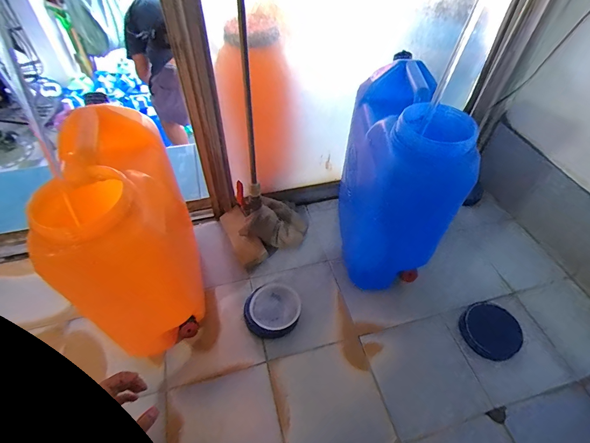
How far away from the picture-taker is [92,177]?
1.522 feet

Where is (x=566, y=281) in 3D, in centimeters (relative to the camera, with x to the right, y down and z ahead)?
(67.7, 14.9, 83.5)

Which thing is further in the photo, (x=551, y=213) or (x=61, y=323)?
(x=551, y=213)

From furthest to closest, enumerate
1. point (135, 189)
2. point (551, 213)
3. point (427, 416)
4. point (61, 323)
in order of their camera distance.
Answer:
point (551, 213) → point (61, 323) → point (427, 416) → point (135, 189)

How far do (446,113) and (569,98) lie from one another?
447mm

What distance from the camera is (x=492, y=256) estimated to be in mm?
876

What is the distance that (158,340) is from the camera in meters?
0.62

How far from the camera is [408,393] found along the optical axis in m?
0.67

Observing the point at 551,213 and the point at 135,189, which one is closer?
the point at 135,189

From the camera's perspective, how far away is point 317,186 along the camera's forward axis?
94.4cm

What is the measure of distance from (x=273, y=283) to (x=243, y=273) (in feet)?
0.27

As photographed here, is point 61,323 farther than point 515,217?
No

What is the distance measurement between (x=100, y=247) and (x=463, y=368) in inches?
27.66

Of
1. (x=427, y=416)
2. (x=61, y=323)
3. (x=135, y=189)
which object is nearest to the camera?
(x=135, y=189)

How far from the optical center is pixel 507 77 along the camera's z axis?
86.5cm

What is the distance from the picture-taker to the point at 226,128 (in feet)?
2.37

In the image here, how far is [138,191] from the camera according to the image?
445 mm

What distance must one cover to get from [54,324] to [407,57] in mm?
914

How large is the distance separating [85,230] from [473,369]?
743mm

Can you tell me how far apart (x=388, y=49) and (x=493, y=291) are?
23.72 inches

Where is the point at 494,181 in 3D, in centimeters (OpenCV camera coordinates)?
(59.3, -11.8, 99.3)

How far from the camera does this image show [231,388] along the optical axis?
2.170 ft

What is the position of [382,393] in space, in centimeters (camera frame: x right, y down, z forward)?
(16.9, 33.1, 64.5)
